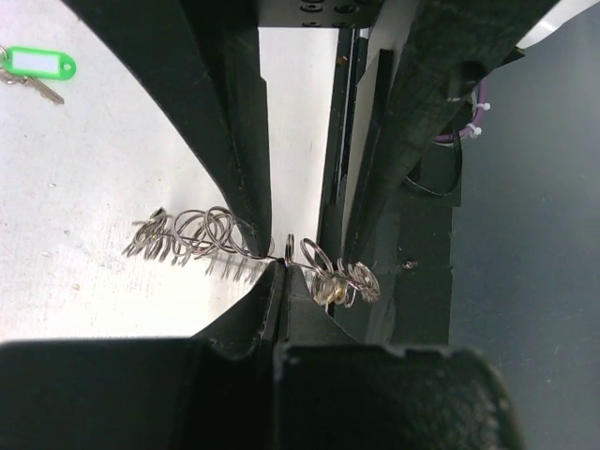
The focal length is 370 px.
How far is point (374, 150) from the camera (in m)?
0.09
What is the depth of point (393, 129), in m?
0.08
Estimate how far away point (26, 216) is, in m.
0.28
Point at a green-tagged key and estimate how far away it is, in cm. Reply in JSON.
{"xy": [23, 61], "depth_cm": 27.9}
